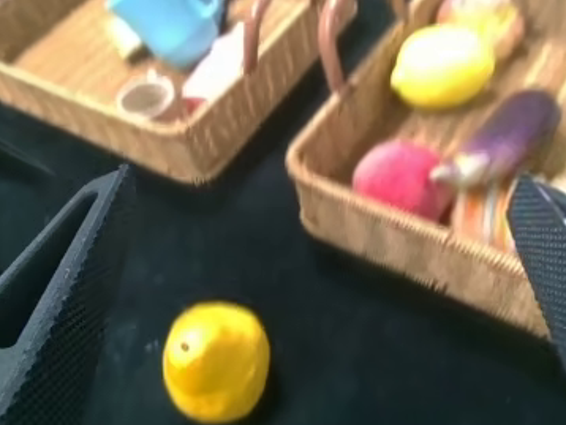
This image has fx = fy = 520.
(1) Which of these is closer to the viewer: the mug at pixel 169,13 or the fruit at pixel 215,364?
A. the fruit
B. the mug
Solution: A
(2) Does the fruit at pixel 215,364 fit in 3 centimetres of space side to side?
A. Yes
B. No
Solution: B
